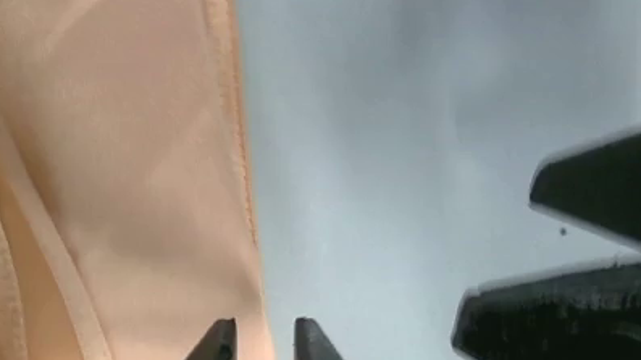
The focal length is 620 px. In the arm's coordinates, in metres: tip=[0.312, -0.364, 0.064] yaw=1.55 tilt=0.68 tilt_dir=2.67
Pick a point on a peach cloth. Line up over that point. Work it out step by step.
Peach cloth: at (0, 221)
Spot straight below the gripper: (205, 275)
Gap right in the picture ≈ -0.058 m
Gap up in the picture ≈ 0.022 m
Picture right, in the arm's axes = (cos(yaw), sin(yaw)) = (cos(1.55), sin(1.55)) = (0.021, 1.000)
Picture up, in the arm's axes = (-sin(yaw), cos(yaw)) = (-1.000, 0.021)
Move = gap right · picture right + gap up · picture up = -0.058 · (0.021, 1.000) + 0.022 · (-1.000, 0.021) = (-0.023, -0.058) m
New position = tip + move = (0.312, -0.364) + (-0.023, -0.058) = (0.289, -0.422) m
Distance to move = √((-0.023)² + (-0.058)²) = 0.062 m
Lined up to begin with (within 0.02 m)? 0.062 ≥ 0.02, so no
